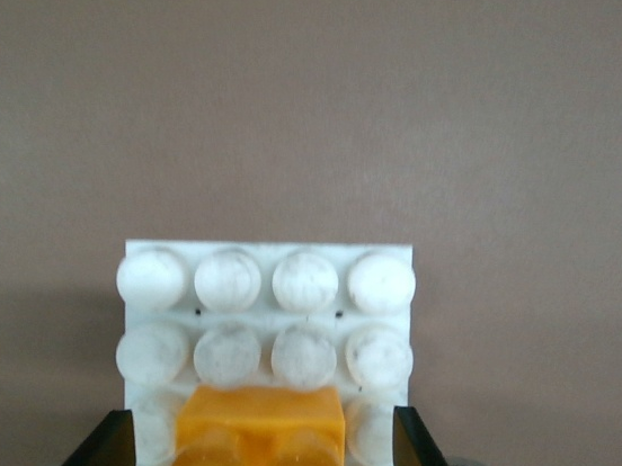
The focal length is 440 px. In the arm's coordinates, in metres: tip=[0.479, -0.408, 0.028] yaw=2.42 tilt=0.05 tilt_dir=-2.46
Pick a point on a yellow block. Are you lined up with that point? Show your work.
Yellow block: at (261, 450)
Going straight down, the gripper lands at: (265, 416)
Error right in the picture ≈ 0.000 m
Error up in the picture ≈ -0.007 m
Picture right, in the arm's axes = (cos(yaw), sin(yaw)) = (cos(2.42), sin(2.42)) = (-0.751, 0.661)
Picture up, in the arm's axes = (-sin(yaw), cos(yaw)) = (-0.661, -0.751)
Move = error right · picture right + error up · picture up = 0.000 · (-0.751, 0.661) + (-0.007) · (-0.661, -0.751) = (0.005, 0.005) m
New position = tip + move = (0.479, -0.408) + (0.005, 0.005) = (0.484, -0.403) m
Distance to move = √(0.005² + 0.005²) = 0.007 m
Lined up (within 0.02 m)? 0.007 < 0.02, so yes
